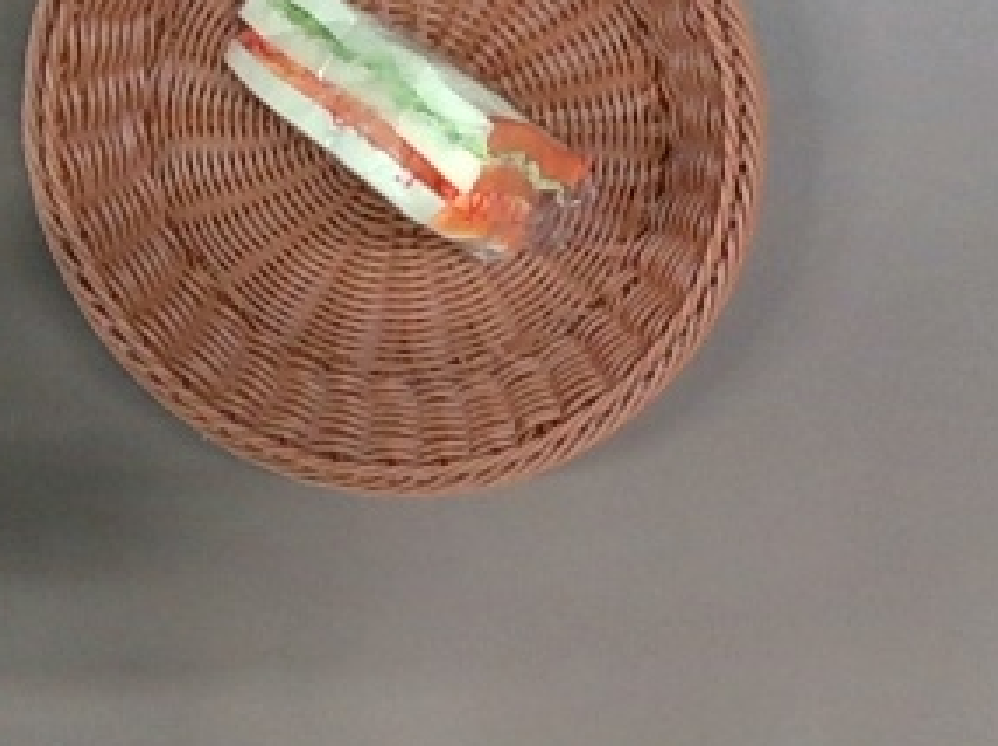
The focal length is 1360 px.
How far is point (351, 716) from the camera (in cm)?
68.2
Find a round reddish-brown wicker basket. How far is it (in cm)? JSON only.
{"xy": [341, 348], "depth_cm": 61.1}
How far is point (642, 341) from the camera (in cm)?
57.4
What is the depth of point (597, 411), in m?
0.574
